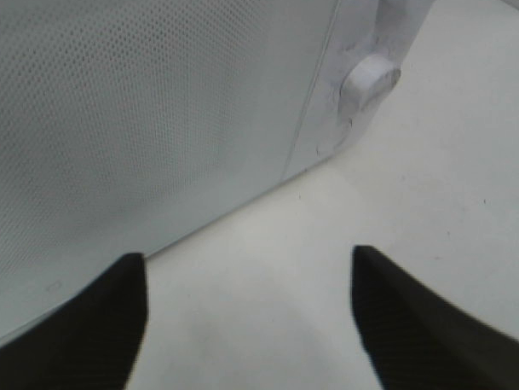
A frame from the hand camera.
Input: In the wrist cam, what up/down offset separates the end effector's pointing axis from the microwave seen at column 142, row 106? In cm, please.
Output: Up by 3.5 cm
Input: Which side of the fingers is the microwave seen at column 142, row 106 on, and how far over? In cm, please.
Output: Left by 4.0 cm
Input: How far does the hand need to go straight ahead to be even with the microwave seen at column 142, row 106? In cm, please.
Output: 6.6 cm
